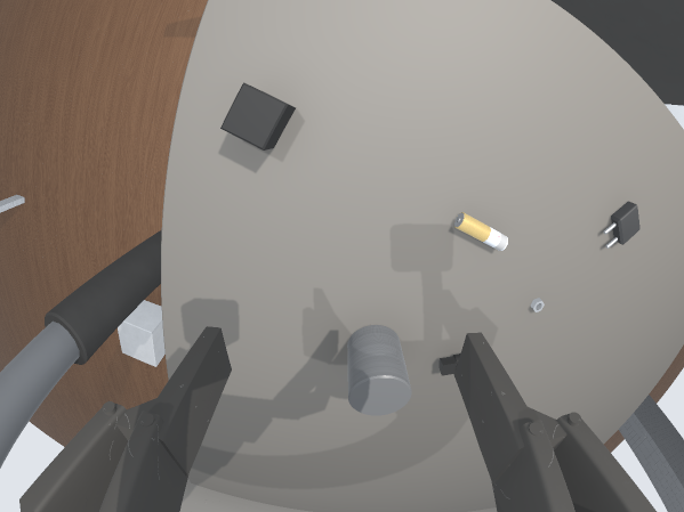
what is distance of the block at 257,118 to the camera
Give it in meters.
0.176 m
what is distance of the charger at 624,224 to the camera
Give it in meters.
0.218 m
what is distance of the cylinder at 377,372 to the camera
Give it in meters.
0.220 m
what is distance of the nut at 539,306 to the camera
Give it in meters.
0.270 m
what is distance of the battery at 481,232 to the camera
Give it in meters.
0.227 m
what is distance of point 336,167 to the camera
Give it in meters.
0.223 m
